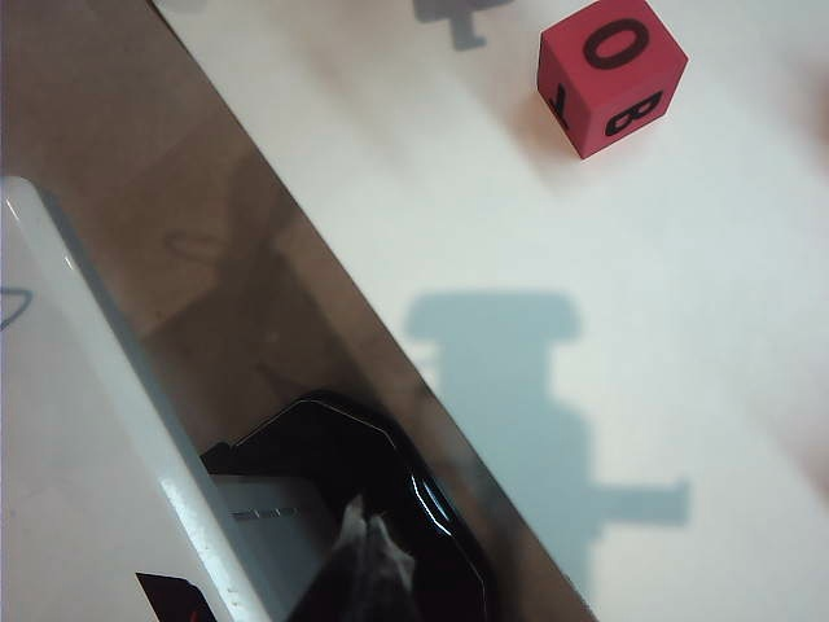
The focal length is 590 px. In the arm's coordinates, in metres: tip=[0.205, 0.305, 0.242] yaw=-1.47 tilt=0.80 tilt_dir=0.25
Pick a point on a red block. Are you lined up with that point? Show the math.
Red block: pixel (612, 64)
Where the gripper would land if lowered straight down: (472, 482)
Offset right in the picture ~ 0.071 m
Offset up in the picture ~ 0.194 m
Picture right, in the arm's axes = (cos(yaw), sin(yaw)) = (cos(-1.47), sin(-1.47)) = (0.101, -0.995)
Picture up, in the arm's axes = (-sin(yaw), cos(yaw)) = (0.995, 0.101)
Move = offset right * picture right + offset up * picture up = 0.071 * (0.101, -0.995) + 0.194 * (0.995, 0.101) = (0.200, -0.051) m
Goal = tip + move = (0.205, 0.305) + (0.200, -0.051) = (0.405, 0.254) m
Distance to move = sqrt(0.200**2 + (-0.051)**2) = 0.206 m
Lined up (within 0.02 m)? 0.206 >= 0.02, so no
